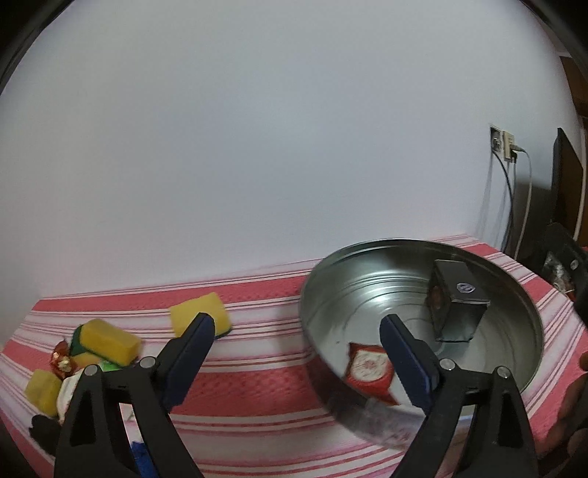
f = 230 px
In camera coordinates, the spot at pixel column 308, row 193 has a depth of 0.341 metres.
In camera coordinates, the spot at pixel column 328, row 113 has a depth of 0.295 metres.
In camera coordinates, the spot at pixel column 150, row 282 has a depth of 0.337 metres.
In camera coordinates, the spot at pixel column 299, row 201 has a depth of 0.343 metres.
